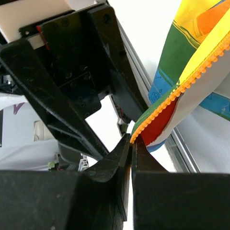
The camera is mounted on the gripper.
lateral move to align with the metal rail at pixel <184, 153> (inches; count right as positive)	2.7
